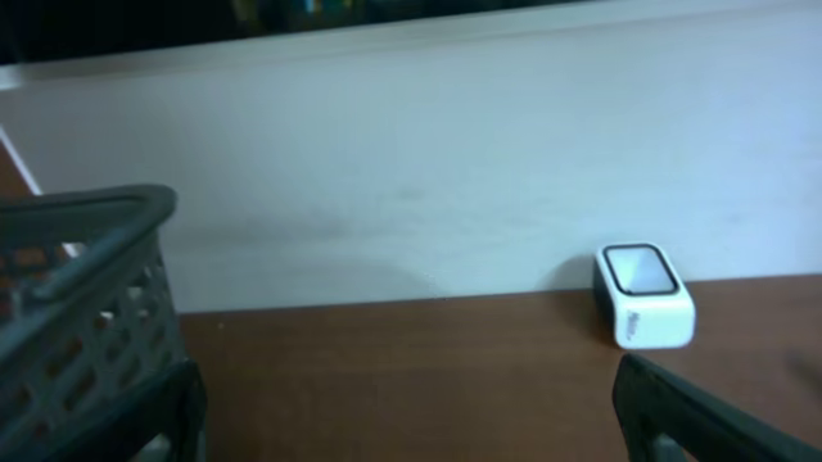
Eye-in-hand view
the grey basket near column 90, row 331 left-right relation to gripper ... Left.
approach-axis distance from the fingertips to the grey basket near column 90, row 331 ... 10.8 centimetres.
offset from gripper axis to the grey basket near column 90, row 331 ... Left 17.6 centimetres; down 7.6 centimetres.
